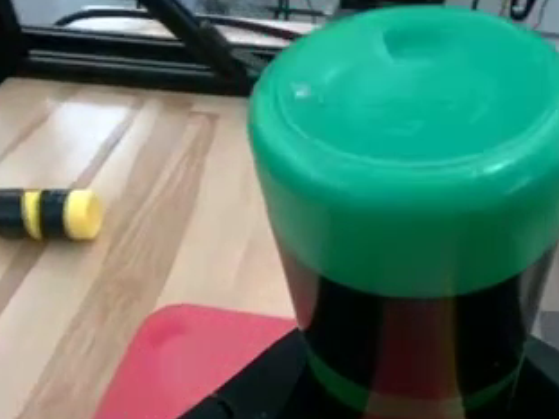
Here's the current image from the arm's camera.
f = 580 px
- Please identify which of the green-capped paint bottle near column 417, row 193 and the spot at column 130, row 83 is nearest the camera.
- the green-capped paint bottle near column 417, row 193
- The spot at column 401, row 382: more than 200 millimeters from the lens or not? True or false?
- false
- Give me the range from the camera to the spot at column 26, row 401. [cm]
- 32.6 centimeters
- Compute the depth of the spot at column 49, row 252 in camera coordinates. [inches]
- 16.4 inches
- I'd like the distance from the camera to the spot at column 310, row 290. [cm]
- 6.6 centimeters
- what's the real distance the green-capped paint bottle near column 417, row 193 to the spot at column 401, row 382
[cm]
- 2.9 centimeters
